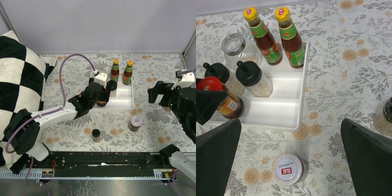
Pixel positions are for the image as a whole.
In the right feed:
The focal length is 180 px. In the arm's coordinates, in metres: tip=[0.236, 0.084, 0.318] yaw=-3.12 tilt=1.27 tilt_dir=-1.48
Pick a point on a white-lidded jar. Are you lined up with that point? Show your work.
White-lidded jar: pixel (288, 168)
Going straight down, the gripper lands at: (321, 154)
Offset right in the picture: about -0.058 m
Offset up in the picture: about -0.033 m
Picture right, in the arm's axes = (cos(yaw), sin(yaw)) = (cos(-3.12), sin(-3.12)) = (-1.000, -0.022)
Picture up, in the arm's axes = (-sin(yaw), cos(yaw)) = (0.022, -1.000)
Move = offset right * picture right + offset up * picture up = -0.058 * (-1.000, -0.022) + (-0.033) * (0.022, -1.000) = (0.057, 0.034) m
Target = tip + move = (0.236, 0.084) + (0.057, 0.034) = (0.293, 0.118) m
Distance to move = sqrt(0.057^2 + 0.034^2) = 0.066 m
Lined up (within 0.02 m)? 0.066 >= 0.02, so no
